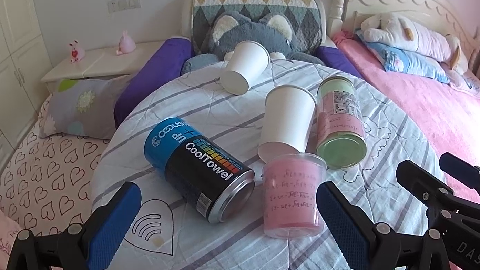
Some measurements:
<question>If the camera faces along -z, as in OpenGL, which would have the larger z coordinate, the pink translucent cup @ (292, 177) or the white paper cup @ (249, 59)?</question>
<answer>the pink translucent cup</answer>
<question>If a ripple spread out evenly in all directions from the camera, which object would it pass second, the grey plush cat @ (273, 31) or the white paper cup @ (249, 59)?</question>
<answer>the grey plush cat</answer>
